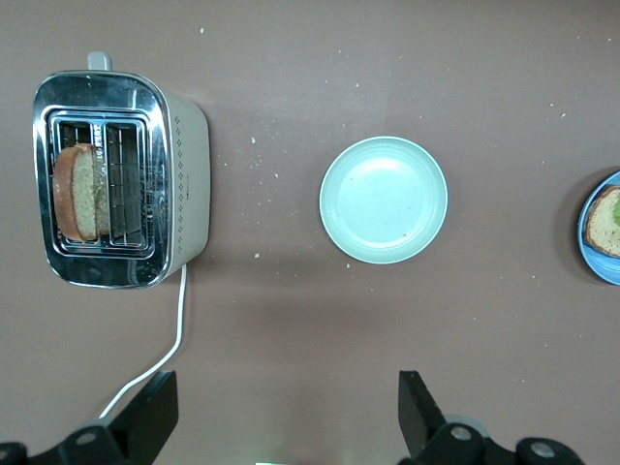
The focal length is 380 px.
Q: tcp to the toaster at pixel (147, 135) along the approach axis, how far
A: approximately 264 mm
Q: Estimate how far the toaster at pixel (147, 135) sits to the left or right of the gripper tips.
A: 174 mm left
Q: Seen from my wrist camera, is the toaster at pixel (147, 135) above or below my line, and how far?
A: 152 mm up
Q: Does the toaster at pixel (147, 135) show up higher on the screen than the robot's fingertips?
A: yes
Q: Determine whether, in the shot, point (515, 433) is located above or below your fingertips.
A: below
